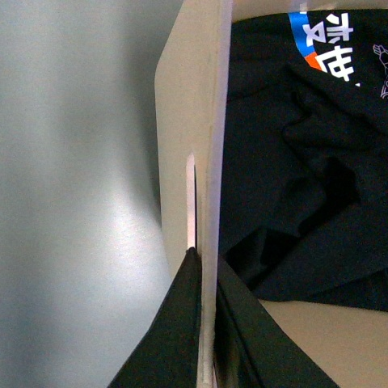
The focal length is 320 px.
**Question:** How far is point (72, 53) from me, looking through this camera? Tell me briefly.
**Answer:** Maybe 30.4 centimeters.

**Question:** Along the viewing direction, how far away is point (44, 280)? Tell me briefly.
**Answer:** Estimated at 32.4 centimeters.

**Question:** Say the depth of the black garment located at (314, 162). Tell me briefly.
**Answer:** Roughly 29.2 centimeters.

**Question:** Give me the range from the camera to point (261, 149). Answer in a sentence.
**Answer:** Point (261, 149) sits about 28.9 centimeters away.

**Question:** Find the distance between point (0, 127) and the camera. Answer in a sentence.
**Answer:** I'd say 29.8 centimeters.

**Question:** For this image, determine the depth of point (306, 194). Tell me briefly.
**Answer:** Roughly 29.4 centimeters from the viewpoint.

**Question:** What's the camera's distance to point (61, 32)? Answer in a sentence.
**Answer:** The camera is 30.0 centimeters from point (61, 32).

